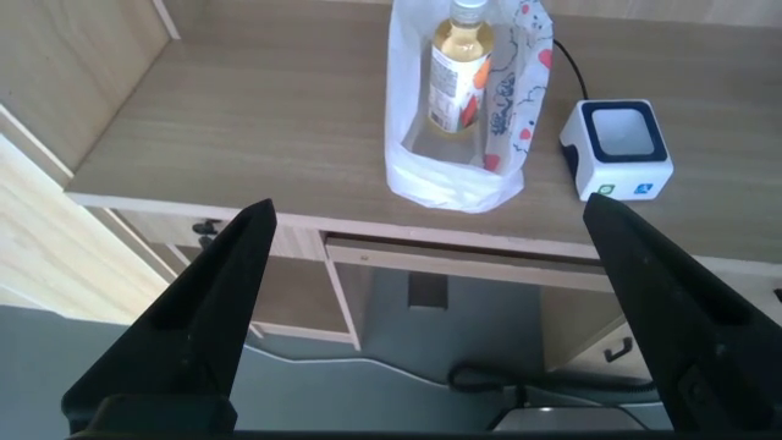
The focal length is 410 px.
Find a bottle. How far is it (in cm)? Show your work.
Pixel: (462, 42)
Endpoints: (431, 69), (488, 72)
Apparent size = √((488 − 431)² + (72 − 69)²) = 57 px
Actual size ≈ 6.5 cm
Depth = focal length × actual size ÷ apparent size = 410 × 6.5 ÷ 57 = 46.8 cm
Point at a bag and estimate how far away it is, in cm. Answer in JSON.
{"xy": [446, 185], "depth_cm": 41.0}
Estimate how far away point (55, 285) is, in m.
0.884
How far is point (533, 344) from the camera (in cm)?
108.6
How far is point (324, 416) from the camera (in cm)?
100.1
